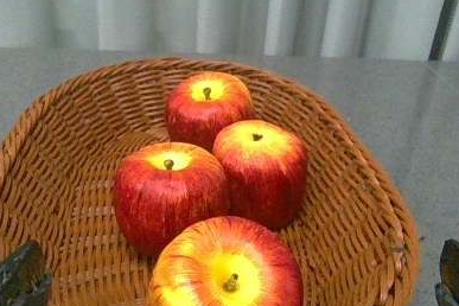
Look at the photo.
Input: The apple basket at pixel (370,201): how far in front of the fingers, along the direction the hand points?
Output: 14.5 cm
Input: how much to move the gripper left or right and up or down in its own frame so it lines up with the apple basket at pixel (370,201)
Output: right: 9.5 cm and down: 9.4 cm
